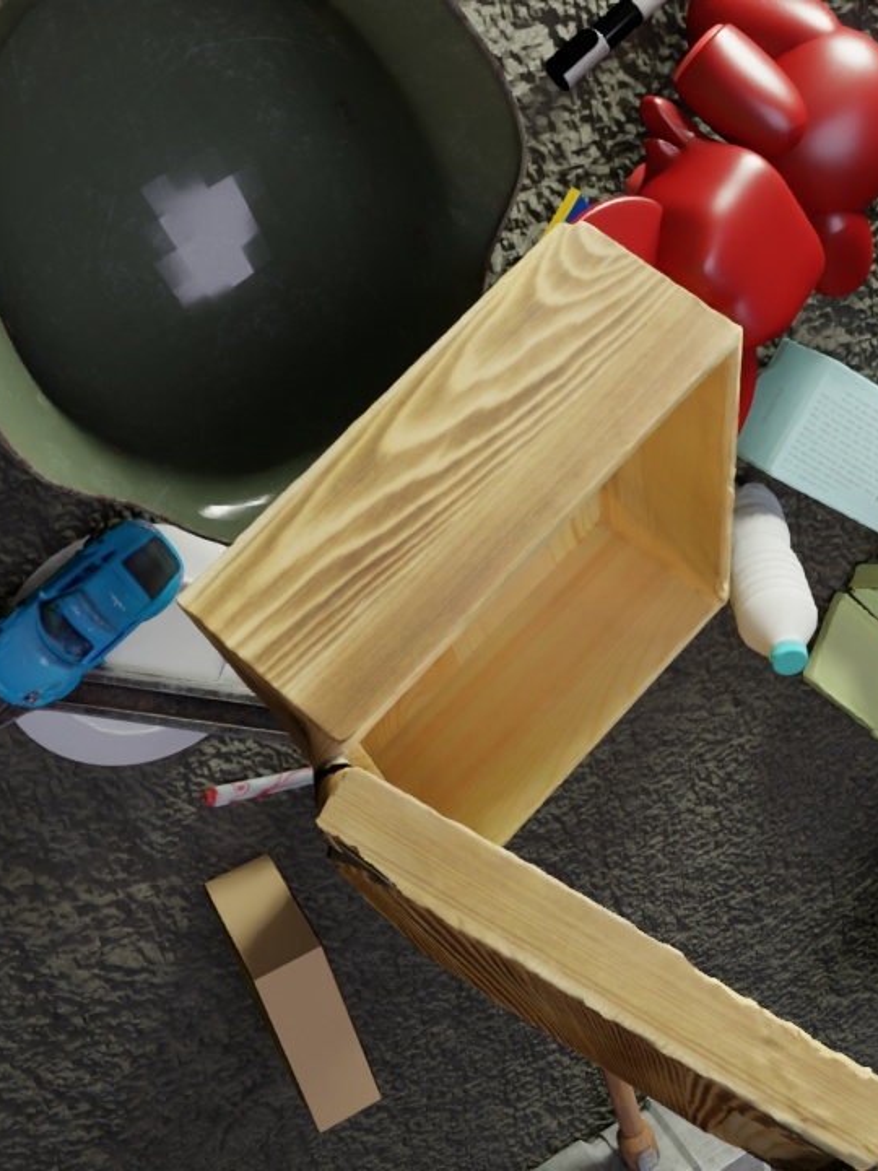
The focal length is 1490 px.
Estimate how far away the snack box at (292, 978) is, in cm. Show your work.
Edge pixels: (240, 865), (354, 1114)
Actual size ≈ 15.3 cm
Size in the image = √((354 − 240)² + (1114 − 865)²) = 274 px
Depth = focal length × actual size ÷ size in the image = 1490 × 15.3 ÷ 274 = 83.2 cm
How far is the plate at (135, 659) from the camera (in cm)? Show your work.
Edge pixels: (157, 524), (157, 761)
Actual size ≈ 11.8 cm
Size in the image = 761 − 524 = 237 px
Depth = focal length × actual size ÷ size in the image = 1490 × 11.8 ÷ 237 = 74.2 cm
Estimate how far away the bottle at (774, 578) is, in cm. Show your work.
Edge pixels: (735, 489), (797, 675)
Actual size ≈ 11.1 cm
Size in the image = √((797 − 735)² + (675 − 489)²) = 196 px
Depth = focal length × actual size ÷ size in the image = 1490 × 11.1 ÷ 196 = 84.4 cm
